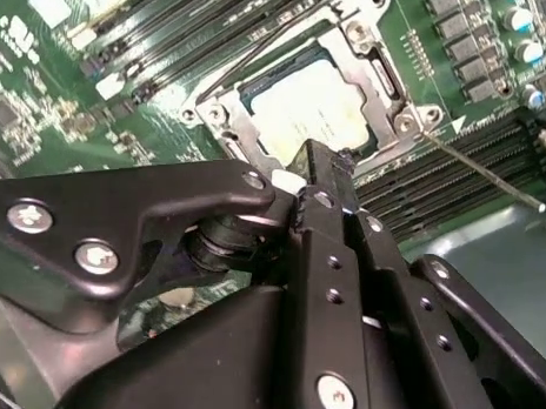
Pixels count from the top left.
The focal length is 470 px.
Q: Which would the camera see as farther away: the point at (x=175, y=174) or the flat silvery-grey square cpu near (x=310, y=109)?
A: the flat silvery-grey square cpu near (x=310, y=109)
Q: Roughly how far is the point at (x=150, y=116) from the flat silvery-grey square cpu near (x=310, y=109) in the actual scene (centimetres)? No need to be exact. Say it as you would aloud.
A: seven centimetres
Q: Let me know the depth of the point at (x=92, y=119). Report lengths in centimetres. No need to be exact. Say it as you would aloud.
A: twenty-one centimetres
